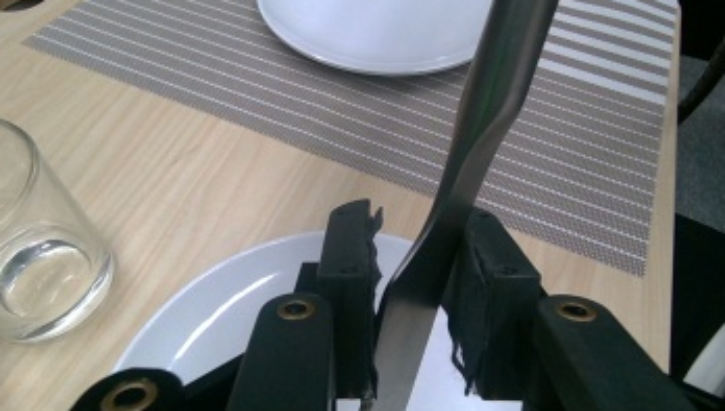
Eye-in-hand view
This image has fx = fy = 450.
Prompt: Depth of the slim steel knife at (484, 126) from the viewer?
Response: roughly 0.080 meters

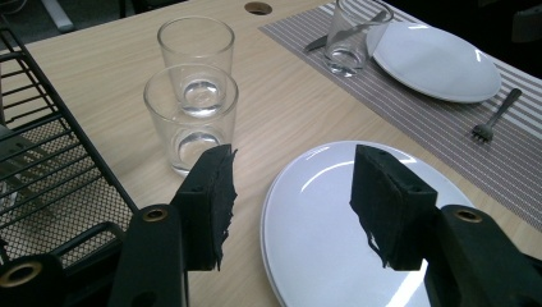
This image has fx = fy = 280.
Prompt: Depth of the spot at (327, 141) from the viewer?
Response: roughly 0.320 meters

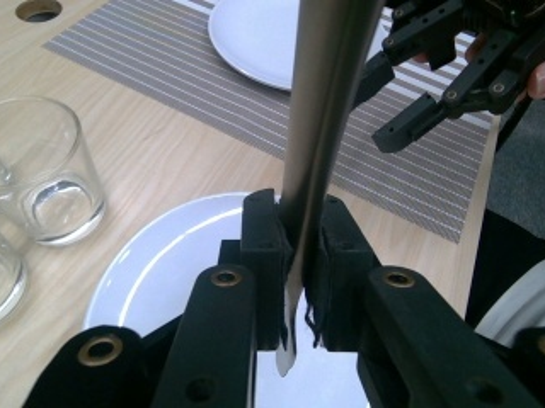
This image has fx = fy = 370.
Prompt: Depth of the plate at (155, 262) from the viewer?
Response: roughly 0.259 meters

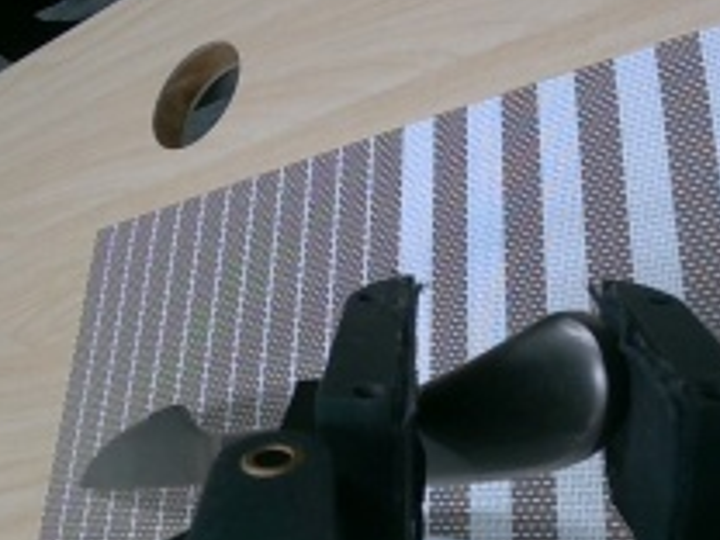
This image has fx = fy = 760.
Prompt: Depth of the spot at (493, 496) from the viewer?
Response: roughly 0.177 meters

